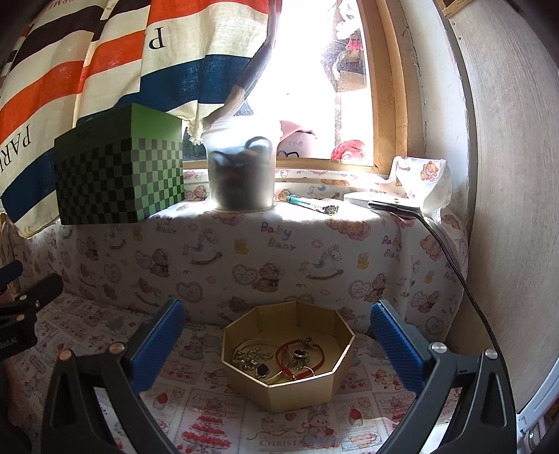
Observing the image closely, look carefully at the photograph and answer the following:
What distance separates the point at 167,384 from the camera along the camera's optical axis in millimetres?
149

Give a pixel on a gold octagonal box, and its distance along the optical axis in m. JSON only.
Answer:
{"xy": [302, 389], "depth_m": 0.128}

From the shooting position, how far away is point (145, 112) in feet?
0.61

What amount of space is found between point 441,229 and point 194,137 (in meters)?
0.33

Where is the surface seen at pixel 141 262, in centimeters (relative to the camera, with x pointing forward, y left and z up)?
(23.4, 17.5, -4.3)

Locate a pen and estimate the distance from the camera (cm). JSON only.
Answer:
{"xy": [309, 204], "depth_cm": 25.1}

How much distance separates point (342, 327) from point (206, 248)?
166 mm

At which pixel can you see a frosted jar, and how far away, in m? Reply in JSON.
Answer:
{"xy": [241, 172], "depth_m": 0.223}

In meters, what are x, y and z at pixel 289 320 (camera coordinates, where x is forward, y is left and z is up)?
(0.246, -0.012, -0.112)

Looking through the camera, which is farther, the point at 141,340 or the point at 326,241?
the point at 326,241

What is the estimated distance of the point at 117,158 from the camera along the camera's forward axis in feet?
0.59

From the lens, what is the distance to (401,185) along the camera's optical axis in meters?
0.33

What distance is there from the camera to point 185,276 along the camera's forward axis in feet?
0.78

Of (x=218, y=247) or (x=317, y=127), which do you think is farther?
(x=317, y=127)

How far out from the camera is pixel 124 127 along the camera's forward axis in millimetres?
169

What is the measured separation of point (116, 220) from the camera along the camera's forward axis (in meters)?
0.20

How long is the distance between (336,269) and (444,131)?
0.908 feet

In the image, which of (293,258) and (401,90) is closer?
(293,258)

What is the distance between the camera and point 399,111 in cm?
31.1

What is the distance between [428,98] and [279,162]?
0.30 metres
